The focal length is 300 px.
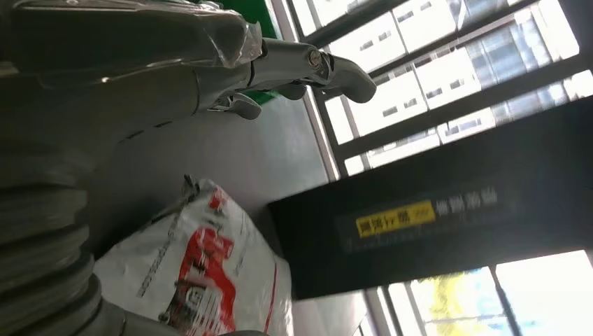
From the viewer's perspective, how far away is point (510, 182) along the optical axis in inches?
10.76

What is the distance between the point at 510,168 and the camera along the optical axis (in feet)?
0.90

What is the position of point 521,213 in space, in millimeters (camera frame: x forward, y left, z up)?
(269, -202, -38)

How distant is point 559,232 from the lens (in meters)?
0.26

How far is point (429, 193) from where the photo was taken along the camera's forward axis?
0.31 meters

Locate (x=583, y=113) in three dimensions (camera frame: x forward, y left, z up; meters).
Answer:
(0.250, -0.239, 0.047)

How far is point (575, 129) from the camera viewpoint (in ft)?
0.83

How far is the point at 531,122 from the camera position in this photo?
10.44 inches

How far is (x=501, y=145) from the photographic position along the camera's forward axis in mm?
276

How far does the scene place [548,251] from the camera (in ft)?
0.85

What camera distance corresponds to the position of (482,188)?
284 mm
